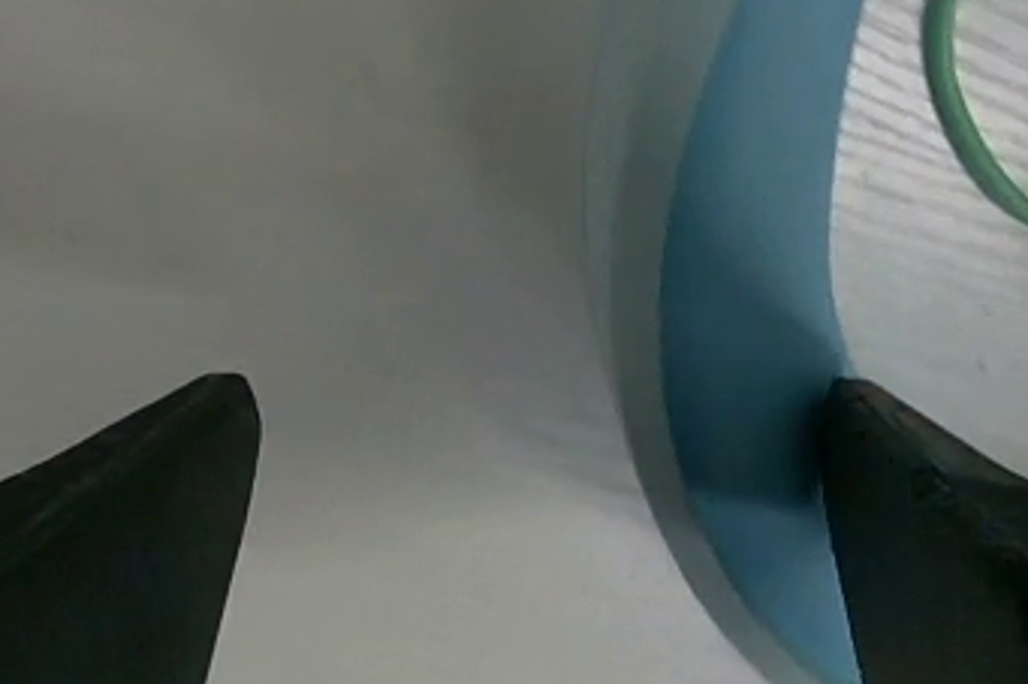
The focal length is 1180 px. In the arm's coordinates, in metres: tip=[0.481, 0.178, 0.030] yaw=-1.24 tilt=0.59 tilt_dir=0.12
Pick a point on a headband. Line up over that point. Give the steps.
Headband: pixel (728, 287)
Going straight down, the gripper lands at: (515, 334)
Offset right in the picture ~ 0.022 m
Offset up in the picture ~ 0.017 m
Picture right, in the arm's axes = (cos(yaw), sin(yaw)) = (cos(-1.24), sin(-1.24)) = (0.325, -0.946)
Picture up, in the arm's axes = (-sin(yaw), cos(yaw)) = (0.946, 0.325)
Move = offset right * picture right + offset up * picture up = 0.022 * (0.325, -0.946) + 0.017 * (0.946, 0.325) = (0.023, -0.015) m
New position = tip + move = (0.481, 0.178) + (0.023, -0.015) = (0.504, 0.163) m
Distance to move = sqrt(0.023**2 + (-0.015)**2) = 0.027 m
Lined up already (within 0.02 m)? 0.027 >= 0.02, so no
